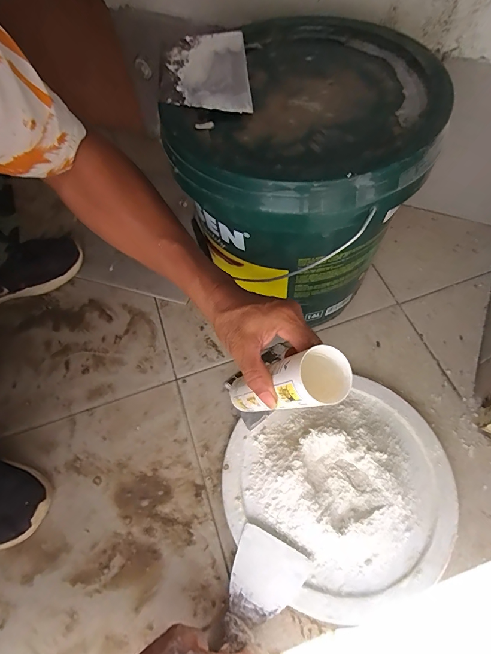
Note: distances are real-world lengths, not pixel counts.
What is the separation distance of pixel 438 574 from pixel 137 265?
2.185ft

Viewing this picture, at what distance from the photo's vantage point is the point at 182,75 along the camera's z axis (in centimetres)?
39.1

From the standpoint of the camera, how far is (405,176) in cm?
31.8

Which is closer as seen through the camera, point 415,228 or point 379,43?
point 379,43

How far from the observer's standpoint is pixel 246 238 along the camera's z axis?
39.6 centimetres

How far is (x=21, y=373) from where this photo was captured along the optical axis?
613 millimetres

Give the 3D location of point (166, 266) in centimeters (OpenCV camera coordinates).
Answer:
(-8.6, -6.5, 38.2)

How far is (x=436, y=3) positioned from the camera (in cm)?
46.9

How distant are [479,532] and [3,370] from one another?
2.547 feet

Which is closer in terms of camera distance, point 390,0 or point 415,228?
point 390,0

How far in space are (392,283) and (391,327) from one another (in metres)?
0.09

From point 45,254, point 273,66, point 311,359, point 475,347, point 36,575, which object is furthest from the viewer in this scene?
point 45,254

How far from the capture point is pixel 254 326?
33.6cm

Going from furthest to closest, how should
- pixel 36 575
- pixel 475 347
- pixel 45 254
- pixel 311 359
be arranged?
pixel 45 254
pixel 475 347
pixel 36 575
pixel 311 359

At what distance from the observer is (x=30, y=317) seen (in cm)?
67.2

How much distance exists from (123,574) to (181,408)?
0.739 feet

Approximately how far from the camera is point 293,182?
0.987 ft

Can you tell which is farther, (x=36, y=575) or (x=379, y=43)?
(x=36, y=575)

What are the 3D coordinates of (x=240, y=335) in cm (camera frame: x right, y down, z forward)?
(-0.5, 0.8, 33.9)

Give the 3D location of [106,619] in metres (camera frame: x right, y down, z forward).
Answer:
(-0.172, 0.363, 0.436)

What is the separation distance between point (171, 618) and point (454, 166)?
0.85 m

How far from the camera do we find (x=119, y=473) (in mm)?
516

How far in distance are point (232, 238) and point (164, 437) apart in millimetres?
319
